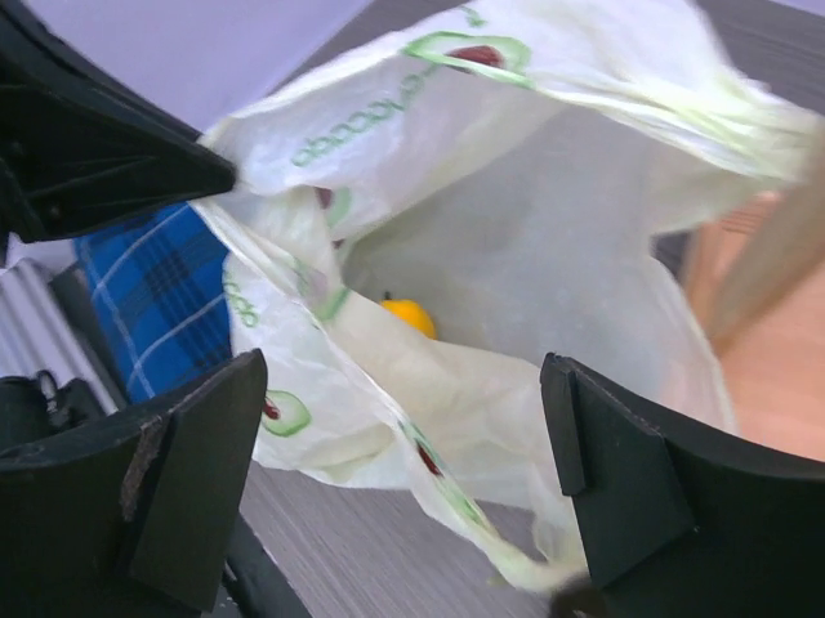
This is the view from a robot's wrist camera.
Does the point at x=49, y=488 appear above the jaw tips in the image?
No

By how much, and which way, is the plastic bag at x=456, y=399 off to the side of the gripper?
26 mm to the right

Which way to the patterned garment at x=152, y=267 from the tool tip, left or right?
Left

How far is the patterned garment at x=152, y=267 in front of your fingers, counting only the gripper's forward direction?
237 mm

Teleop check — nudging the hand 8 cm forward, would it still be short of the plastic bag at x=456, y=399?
No

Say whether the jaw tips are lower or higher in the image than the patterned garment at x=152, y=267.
Lower

